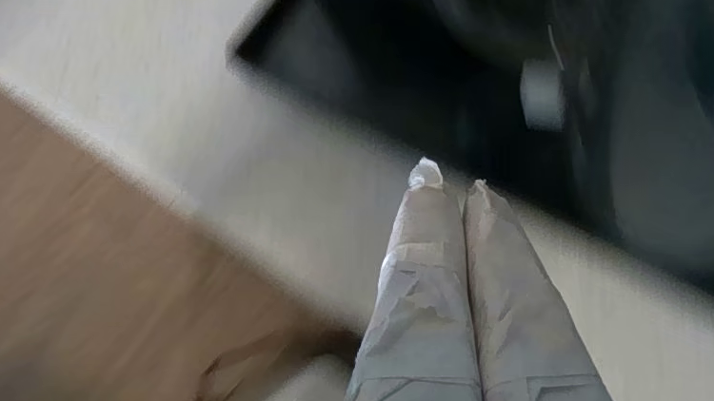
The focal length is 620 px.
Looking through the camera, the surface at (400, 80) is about 0.347 m away.
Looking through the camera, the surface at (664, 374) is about 0.260 m away.
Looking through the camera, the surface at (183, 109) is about 0.392 m away.
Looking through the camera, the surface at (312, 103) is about 0.368 m away.
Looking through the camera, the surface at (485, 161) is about 0.313 m away.
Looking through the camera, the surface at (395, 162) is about 0.338 m away.
